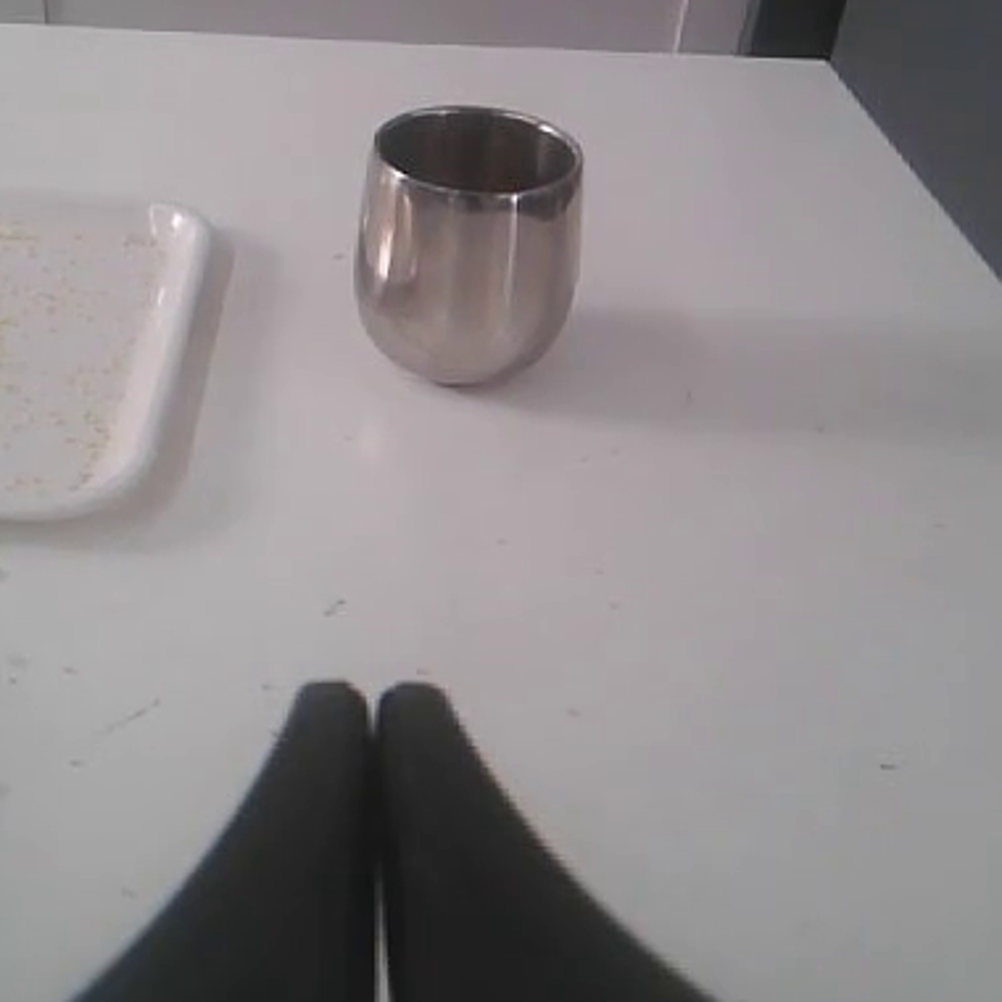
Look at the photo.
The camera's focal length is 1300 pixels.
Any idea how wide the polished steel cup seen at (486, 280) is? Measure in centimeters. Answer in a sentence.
To fit around the polished steel cup seen at (486, 280), the fingers should spread 7.2 centimeters.
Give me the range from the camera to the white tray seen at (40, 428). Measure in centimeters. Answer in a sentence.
The white tray seen at (40, 428) lies at roughly 42.0 centimeters from the camera.
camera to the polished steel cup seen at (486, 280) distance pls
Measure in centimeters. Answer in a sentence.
The polished steel cup seen at (486, 280) has a depth from the camera of 41.3 centimeters.
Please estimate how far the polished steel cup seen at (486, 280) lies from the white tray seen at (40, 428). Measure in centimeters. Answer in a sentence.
The Euclidean distance from the polished steel cup seen at (486, 280) to the white tray seen at (40, 428) measures 15.1 centimeters.
